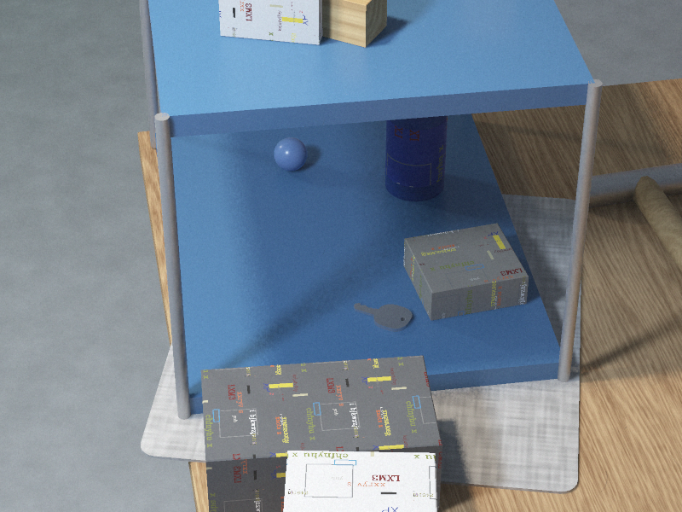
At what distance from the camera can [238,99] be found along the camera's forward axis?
1118 millimetres

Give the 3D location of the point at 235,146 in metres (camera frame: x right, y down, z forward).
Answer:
(-0.094, -0.098, 1.516)

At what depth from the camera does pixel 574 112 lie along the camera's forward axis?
1.596 metres

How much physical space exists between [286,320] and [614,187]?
32.8cm

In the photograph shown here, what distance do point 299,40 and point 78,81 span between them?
2.117 m

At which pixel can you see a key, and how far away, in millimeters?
[388, 316], 1322 millimeters

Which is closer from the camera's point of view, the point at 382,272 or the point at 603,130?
the point at 382,272

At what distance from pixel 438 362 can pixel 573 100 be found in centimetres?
24.8

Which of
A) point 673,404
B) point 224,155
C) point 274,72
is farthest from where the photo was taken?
point 224,155

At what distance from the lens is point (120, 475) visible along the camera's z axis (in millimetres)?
2395

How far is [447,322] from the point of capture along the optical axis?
1321 mm

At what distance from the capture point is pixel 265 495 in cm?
115.8

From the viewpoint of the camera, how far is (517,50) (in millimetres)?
1168

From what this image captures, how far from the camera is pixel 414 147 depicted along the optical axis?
1.415 metres

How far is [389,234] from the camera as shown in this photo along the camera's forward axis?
4.634 ft

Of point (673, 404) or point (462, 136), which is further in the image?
point (462, 136)

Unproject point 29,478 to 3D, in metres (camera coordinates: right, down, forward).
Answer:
(-0.439, 0.313, 2.390)

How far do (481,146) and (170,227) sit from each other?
44.5cm
